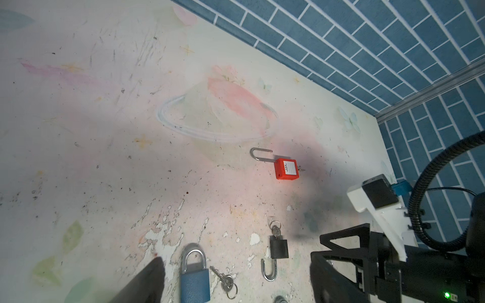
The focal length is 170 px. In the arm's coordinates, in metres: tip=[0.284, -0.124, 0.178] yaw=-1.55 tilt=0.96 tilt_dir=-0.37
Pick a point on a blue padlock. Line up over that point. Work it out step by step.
Blue padlock: at (194, 280)
Spot straight below the gripper: (173, 251)
Gap right in the image ≈ 0.027 m
Gap up in the image ≈ -0.032 m
Image right, in the arm's axes = (cos(yaw), sin(yaw)) = (cos(-1.55), sin(-1.55)) = (0.021, -1.000)
Image up, in the arm's axes = (-sin(yaw), cos(yaw)) = (1.000, 0.021)
Move = gap right · image right + gap up · image up = 0.027 · (0.021, -1.000) + (-0.032) · (1.000, 0.021) = (-0.031, -0.028) m
Target = tip + move = (0.284, -0.124) + (-0.031, -0.028) = (0.253, -0.152) m
Distance to move = √((-0.031)² + (-0.028)²) = 0.042 m
Already lined up (within 0.02 m)? 0.042 ≥ 0.02, so no
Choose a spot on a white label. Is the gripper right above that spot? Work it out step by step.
White label: at (290, 169)
Spot straight below the gripper: (173, 251)
Gap right in the image ≈ 0.210 m
Gap up in the image ≈ 0.138 m
Image right, in the arm's axes = (cos(yaw), sin(yaw)) = (cos(-1.55), sin(-1.55)) = (0.021, -1.000)
Image up, in the arm's axes = (-sin(yaw), cos(yaw)) = (1.000, 0.021)
Move = gap right · image right + gap up · image up = 0.210 · (0.021, -1.000) + 0.138 · (1.000, 0.021) = (0.142, -0.207) m
Target = tip + move = (0.284, -0.124) + (0.142, -0.207) = (0.426, -0.331) m
Distance to move = √(0.142² + (-0.207)²) = 0.251 m
Lined up (within 0.02 m)? 0.251 ≥ 0.02, so no
